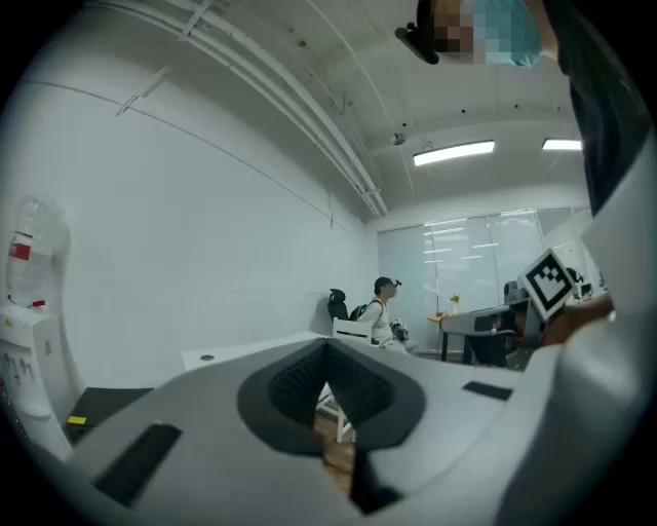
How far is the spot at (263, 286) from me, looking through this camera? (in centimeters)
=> About 121.3 centimeters.
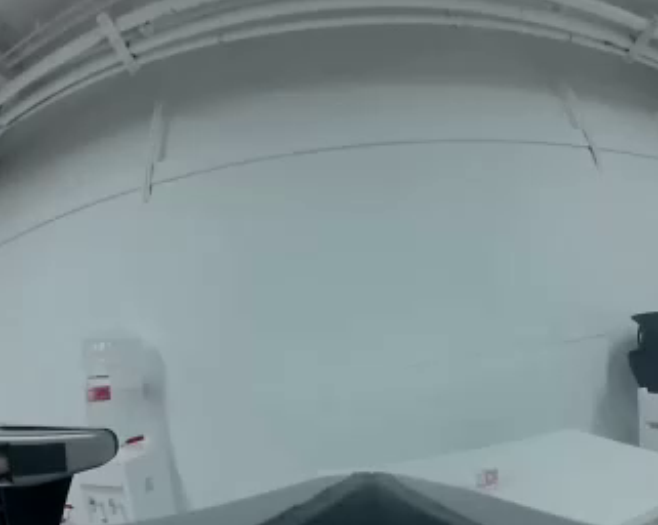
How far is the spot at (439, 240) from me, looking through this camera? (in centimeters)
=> About 131.6 centimeters.
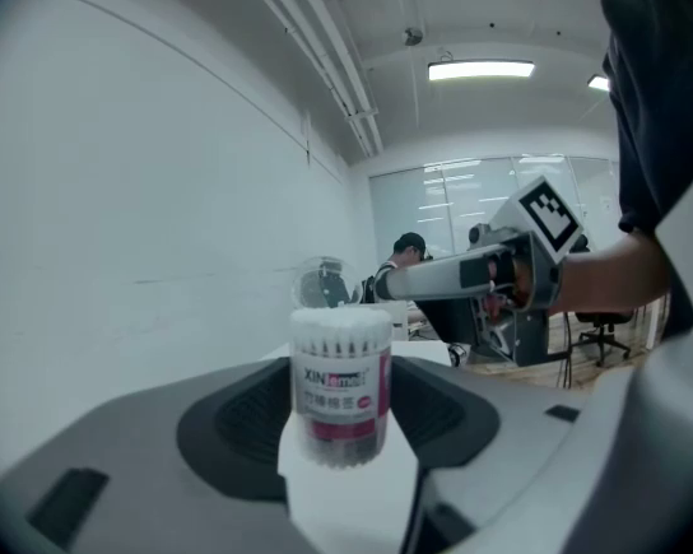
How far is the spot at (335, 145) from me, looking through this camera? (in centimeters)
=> About 226.0 centimeters.
